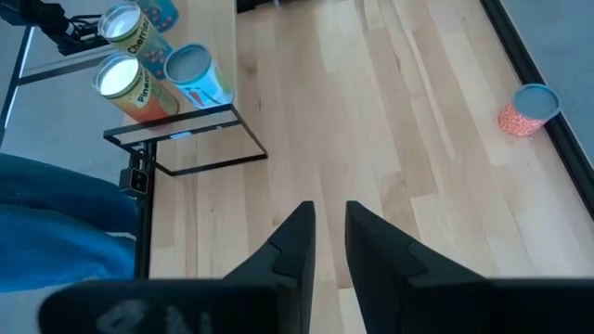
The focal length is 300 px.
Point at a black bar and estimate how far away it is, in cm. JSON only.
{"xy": [563, 139], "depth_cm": 46.7}
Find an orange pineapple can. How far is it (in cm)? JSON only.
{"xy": [124, 82], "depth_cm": 37.8}
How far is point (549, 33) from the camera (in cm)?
142.9
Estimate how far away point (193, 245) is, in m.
0.54
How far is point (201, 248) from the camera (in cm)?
53.7
